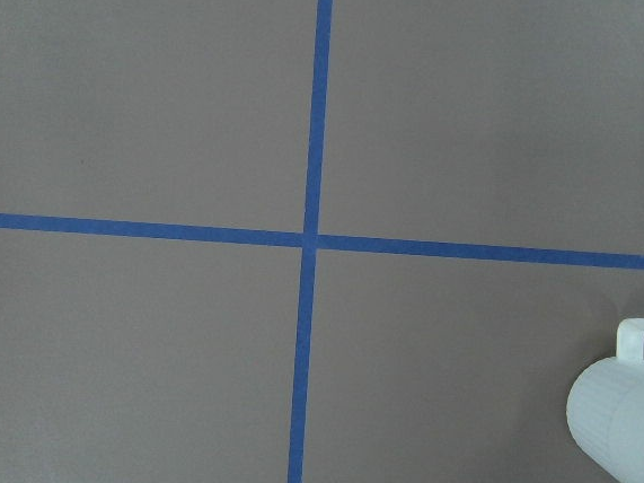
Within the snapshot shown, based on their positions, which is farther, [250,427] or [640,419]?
[250,427]

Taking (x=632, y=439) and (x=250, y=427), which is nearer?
(x=632, y=439)

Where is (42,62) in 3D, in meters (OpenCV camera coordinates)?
(-0.189, -0.121, 0.351)

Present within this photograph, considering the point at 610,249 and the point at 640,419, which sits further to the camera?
the point at 610,249

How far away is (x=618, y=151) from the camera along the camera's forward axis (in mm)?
368

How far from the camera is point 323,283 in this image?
360mm

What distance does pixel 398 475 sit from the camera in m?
0.364

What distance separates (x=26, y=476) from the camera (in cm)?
35.3

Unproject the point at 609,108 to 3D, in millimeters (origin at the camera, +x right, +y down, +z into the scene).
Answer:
(200, -92, 367)

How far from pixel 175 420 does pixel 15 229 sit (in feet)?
0.554

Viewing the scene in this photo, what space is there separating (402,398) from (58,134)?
296mm

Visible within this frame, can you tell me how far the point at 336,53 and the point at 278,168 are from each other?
8.8 cm

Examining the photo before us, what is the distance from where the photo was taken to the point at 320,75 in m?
0.358

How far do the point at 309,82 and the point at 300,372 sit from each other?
0.651 ft

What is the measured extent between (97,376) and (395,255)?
21.9 centimetres

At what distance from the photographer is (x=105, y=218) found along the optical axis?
1.160 feet

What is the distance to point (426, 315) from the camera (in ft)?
1.192

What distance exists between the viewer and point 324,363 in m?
0.361

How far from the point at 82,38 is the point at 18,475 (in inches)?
11.82

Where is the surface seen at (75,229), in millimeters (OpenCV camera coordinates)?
(-167, -8, 353)

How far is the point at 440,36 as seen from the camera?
36.2 cm
